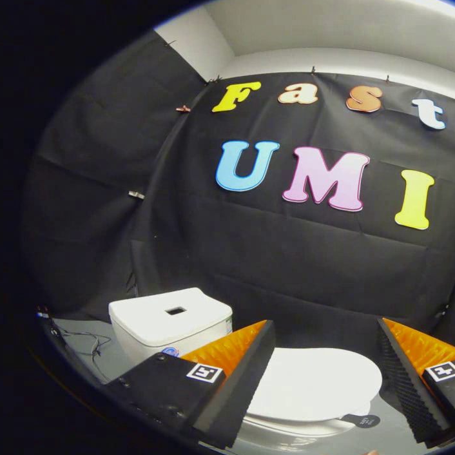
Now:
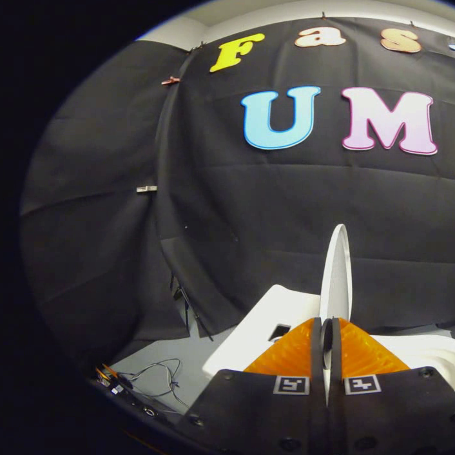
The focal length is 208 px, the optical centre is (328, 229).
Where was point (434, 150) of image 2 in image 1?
[359, 207]
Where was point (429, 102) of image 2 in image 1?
[366, 162]
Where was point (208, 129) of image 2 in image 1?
[194, 162]
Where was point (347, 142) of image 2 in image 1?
[286, 194]
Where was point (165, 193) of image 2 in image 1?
[148, 204]
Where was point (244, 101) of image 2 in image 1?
[224, 146]
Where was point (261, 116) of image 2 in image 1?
[231, 162]
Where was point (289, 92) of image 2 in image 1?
[257, 145]
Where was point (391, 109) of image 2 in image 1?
[329, 168]
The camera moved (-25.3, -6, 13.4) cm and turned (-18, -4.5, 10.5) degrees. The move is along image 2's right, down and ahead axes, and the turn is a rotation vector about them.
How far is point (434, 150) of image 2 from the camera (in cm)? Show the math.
Match in image 1: (359, 207)
Lens distortion: too large to triangulate
Depth by eye ≈ 68.3 cm
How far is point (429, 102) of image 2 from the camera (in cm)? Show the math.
Match in image 1: (366, 162)
Lens distortion: too large to triangulate
Depth by eye ≈ 61.1 cm
